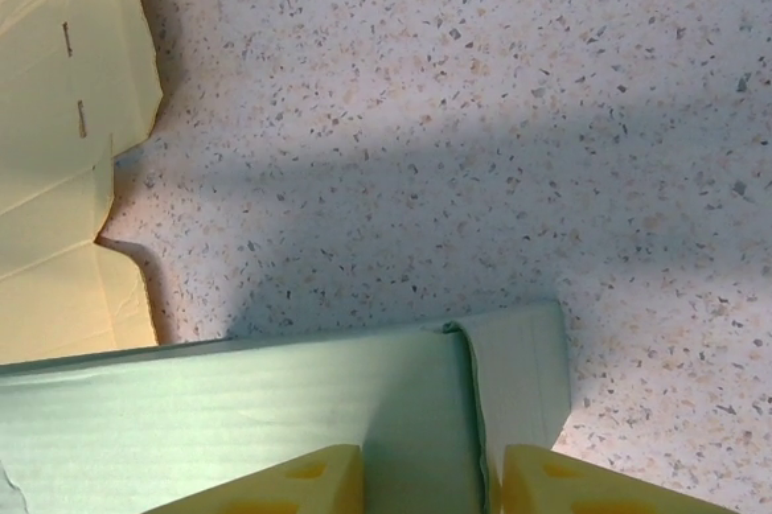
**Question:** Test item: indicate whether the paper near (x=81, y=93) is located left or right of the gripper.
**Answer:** Left

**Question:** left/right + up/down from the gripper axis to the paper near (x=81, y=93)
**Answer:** Left by 18.7 cm, up by 3.9 cm

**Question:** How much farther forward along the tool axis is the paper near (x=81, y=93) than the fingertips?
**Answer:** 22.1 cm

